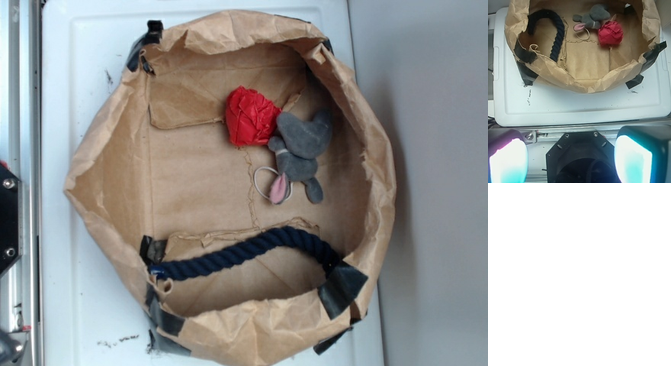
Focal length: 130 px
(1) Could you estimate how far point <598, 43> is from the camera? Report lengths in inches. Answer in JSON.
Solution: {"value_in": 11.8}
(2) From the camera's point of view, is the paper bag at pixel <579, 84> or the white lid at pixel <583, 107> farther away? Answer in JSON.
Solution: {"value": "white lid"}
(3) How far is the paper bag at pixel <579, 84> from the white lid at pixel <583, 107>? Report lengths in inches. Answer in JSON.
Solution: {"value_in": 5.0}
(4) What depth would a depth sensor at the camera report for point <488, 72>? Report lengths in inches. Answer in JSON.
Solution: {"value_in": 12.4}
